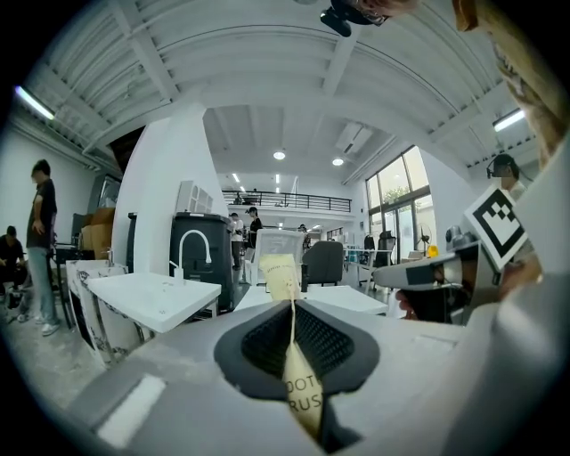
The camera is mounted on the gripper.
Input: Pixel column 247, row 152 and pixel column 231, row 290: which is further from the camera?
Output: Pixel column 247, row 152
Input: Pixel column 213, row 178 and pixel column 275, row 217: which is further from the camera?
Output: Pixel column 275, row 217
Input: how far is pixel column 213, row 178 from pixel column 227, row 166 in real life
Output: About 2.82m
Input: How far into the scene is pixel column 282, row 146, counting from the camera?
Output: About 5.34m
